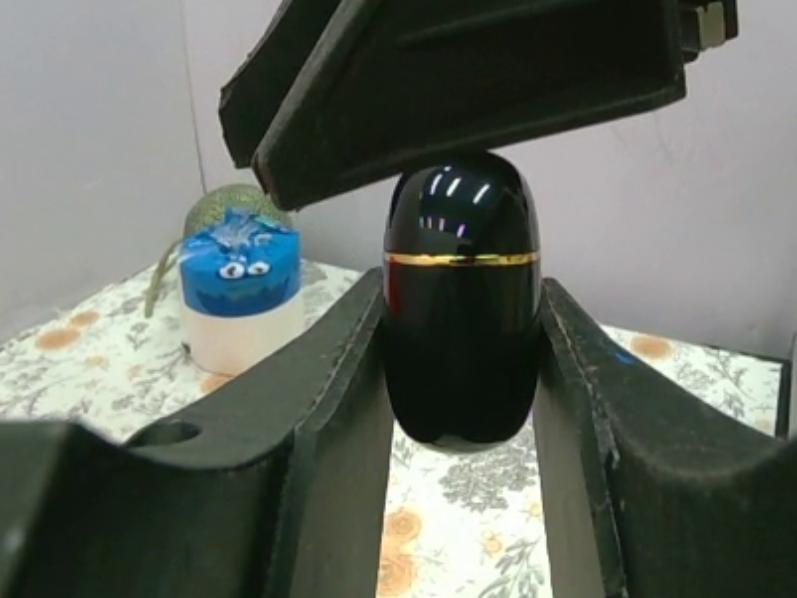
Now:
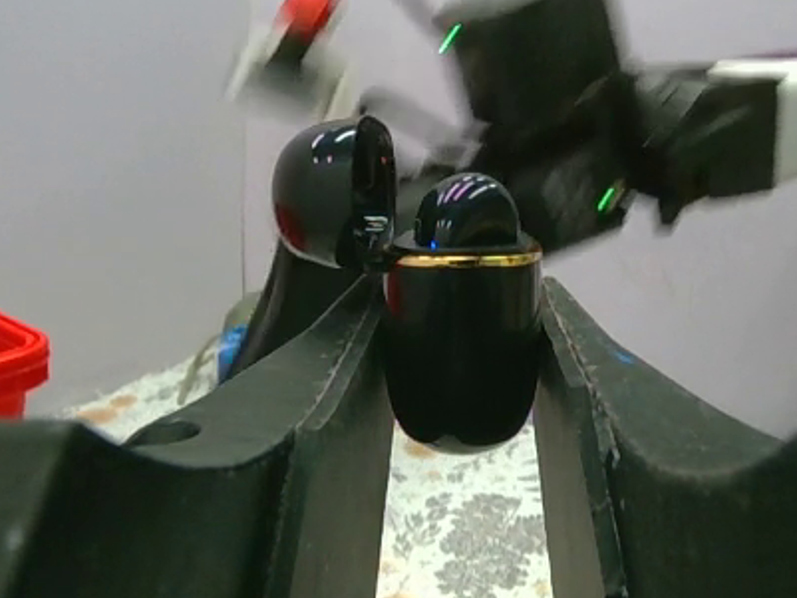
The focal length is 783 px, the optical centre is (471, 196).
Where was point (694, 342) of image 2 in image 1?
[694, 211]
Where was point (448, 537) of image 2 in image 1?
hidden
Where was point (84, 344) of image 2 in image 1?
[32, 262]
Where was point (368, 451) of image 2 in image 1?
on the gripper
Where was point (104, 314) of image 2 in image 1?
[49, 228]
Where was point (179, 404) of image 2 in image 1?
[146, 316]
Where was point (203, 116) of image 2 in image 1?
out of view
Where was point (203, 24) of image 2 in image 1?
out of view
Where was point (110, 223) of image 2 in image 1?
[40, 127]
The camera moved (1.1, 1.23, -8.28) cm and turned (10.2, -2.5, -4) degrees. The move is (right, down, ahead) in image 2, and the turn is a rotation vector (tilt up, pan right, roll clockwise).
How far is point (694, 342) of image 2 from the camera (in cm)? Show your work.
Same point in image 1: (694, 211)
Lens distortion: small
Corrected for the turn = (694, 211) rotated by (-10.2, 2.5, 4) degrees = (730, 371)
Parallax in x = 730 - 694 = 36 px
Pixels from centre = 730 - 471 = 259 px
Depth = (focal length * move right - pixels from centre * move ahead) / parallax = (783 * 1.1 - 259 * (-8.28)) / 36 = (861.3 - (-2144.52)) / 36 = 3005.82 / 36 = 83.5 cm
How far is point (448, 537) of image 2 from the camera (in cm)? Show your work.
Same point in image 1: hidden, so can't triangulate
Depth ~ 68.5 cm
